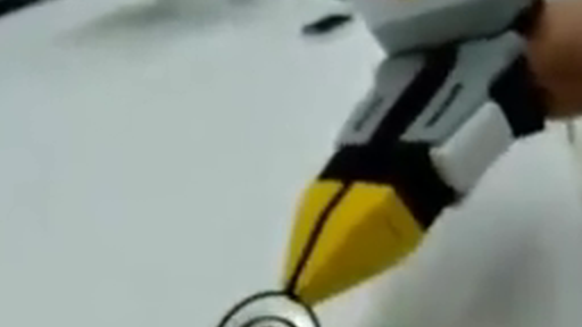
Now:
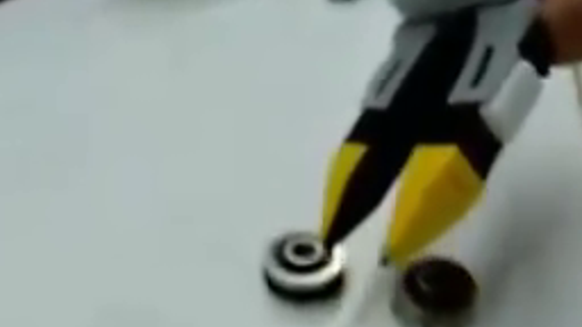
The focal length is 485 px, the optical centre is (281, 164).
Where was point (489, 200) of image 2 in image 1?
[479, 264]
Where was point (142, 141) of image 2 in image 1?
[96, 195]
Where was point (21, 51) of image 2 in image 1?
out of view
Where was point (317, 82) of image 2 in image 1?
[287, 127]
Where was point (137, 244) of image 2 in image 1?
[86, 319]
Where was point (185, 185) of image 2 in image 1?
[140, 248]
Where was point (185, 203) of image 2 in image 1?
[139, 270]
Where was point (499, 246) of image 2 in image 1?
[490, 319]
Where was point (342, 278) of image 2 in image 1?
out of view
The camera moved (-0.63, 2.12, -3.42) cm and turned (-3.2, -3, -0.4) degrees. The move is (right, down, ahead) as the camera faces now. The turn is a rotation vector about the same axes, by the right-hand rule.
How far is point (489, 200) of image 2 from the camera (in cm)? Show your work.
Match in image 1: (479, 264)
Lens distortion: too large to triangulate
Estimated depth ≈ 29.5 cm
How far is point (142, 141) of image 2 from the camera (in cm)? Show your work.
Match in image 1: (96, 195)
Lens distortion: too large to triangulate
Estimated depth ≈ 38.2 cm
